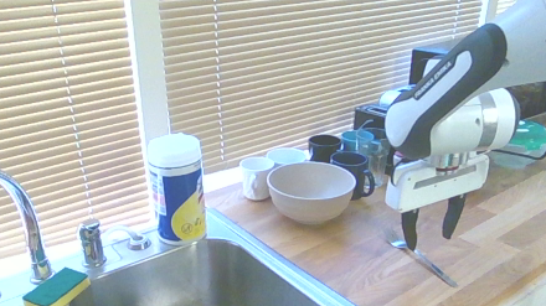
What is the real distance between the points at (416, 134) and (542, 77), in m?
0.169
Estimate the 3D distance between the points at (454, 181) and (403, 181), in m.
0.115
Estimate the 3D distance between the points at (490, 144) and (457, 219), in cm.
25.2
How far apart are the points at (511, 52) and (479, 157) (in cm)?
36.4
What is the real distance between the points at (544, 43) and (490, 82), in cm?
6.7
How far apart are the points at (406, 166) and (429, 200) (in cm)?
8.3
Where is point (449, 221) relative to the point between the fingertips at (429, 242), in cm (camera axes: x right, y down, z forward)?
3.4, -4.0, -0.6
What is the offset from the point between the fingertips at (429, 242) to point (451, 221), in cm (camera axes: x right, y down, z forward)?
3.5, -4.0, -0.9
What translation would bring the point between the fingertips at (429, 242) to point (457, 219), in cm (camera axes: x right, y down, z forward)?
4.5, -4.3, -1.2
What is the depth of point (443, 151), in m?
0.695
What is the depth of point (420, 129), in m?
0.659
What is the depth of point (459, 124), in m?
0.671
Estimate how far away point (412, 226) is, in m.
0.859
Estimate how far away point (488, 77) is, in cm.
54.4
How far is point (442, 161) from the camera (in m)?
0.796
